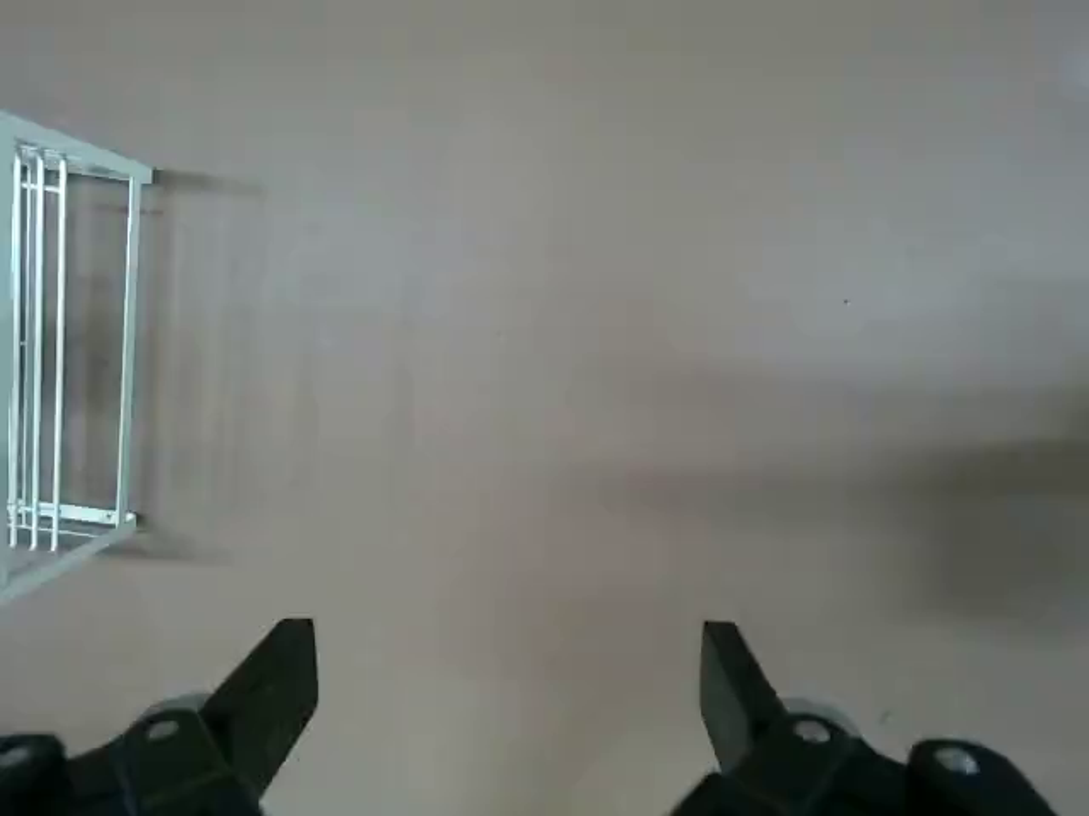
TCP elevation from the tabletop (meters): 0.426
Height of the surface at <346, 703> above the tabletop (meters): 0.000
